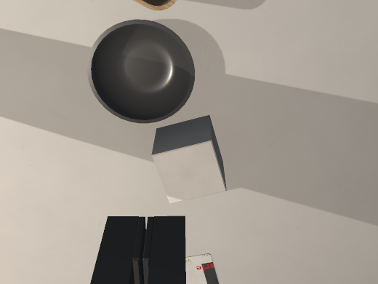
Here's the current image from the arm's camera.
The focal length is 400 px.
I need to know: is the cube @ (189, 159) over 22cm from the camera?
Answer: Yes.
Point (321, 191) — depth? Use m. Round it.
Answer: 0.38
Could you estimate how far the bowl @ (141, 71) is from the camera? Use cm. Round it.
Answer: 32
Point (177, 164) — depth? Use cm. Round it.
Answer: 31
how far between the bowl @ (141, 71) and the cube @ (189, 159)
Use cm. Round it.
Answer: 8
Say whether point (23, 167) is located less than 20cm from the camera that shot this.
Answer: No.
